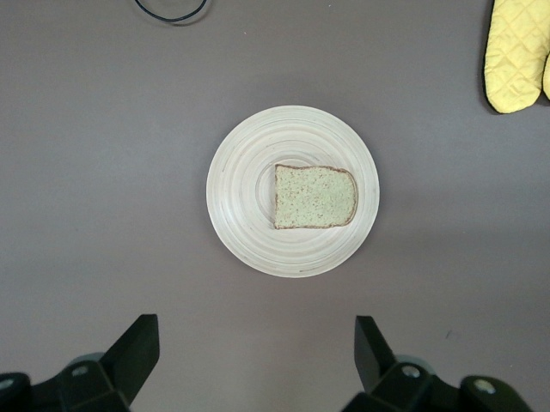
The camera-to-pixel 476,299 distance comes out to 63 centimeters.
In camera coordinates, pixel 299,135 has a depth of 59 centimeters.
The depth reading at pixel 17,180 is 63 centimeters.
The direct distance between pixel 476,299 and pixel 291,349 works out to 37 centimeters.
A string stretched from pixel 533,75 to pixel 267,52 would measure 46 centimeters.
